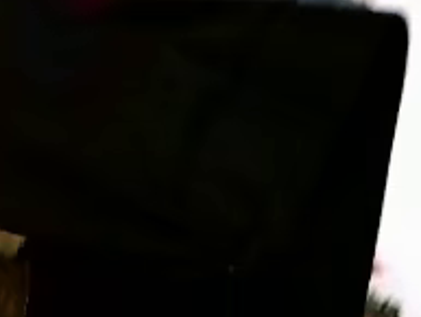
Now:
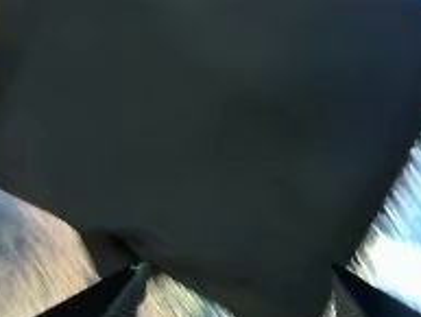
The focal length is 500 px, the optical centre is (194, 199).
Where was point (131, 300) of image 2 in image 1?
on the gripper
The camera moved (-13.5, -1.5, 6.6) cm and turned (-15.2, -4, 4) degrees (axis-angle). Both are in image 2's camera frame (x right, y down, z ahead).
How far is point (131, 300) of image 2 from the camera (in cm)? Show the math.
In image 1: it moves with the camera, so can't triangulate
Depth ≈ 15.0 cm
